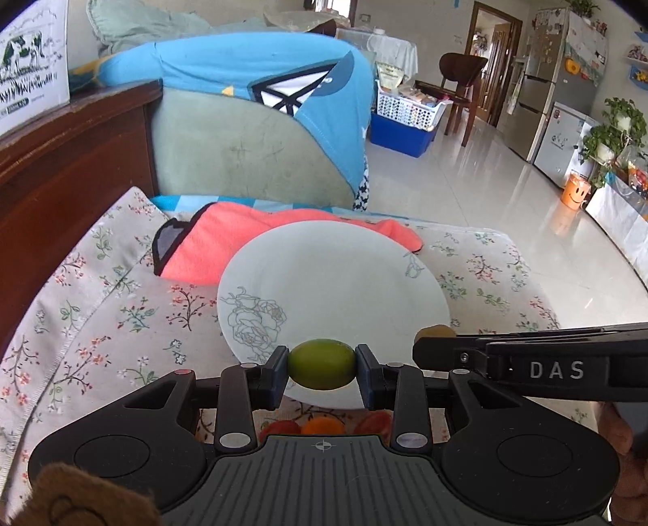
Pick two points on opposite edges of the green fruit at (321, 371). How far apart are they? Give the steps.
Actual size: about 2.3 cm
Edges: (321, 339), (321, 390)
Apparent size = 390 - 339 = 51 px
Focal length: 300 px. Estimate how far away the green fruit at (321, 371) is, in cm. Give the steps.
Depth = focal length * actual size / apparent size = 300 * 2.3 / 51 = 13.5 cm
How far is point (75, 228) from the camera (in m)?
0.242
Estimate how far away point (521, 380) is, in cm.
8.5
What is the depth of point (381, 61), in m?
1.837
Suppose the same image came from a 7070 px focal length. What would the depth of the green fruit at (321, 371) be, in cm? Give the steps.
Depth = focal length * actual size / apparent size = 7070 * 2.3 / 51 = 318.8 cm
